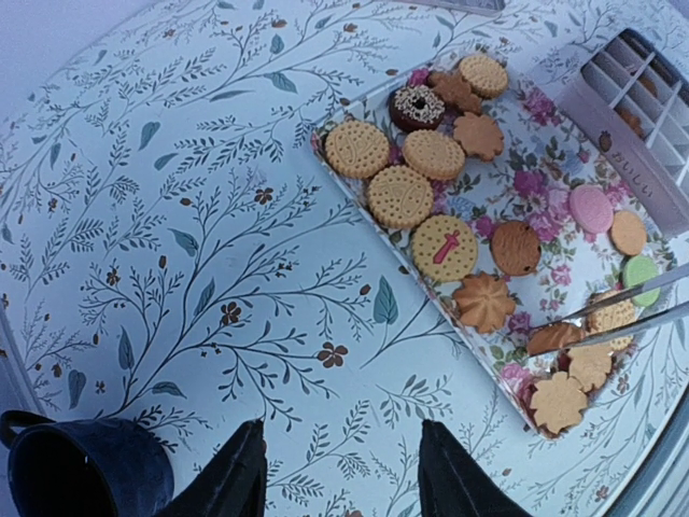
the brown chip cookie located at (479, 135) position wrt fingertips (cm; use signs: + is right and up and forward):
(10.8, 5.7, 21.8)
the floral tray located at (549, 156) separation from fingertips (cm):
29.1
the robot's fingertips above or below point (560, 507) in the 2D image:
above
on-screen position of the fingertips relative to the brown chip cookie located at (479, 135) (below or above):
below
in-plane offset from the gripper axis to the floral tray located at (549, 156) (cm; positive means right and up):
(18.0, 4.4)
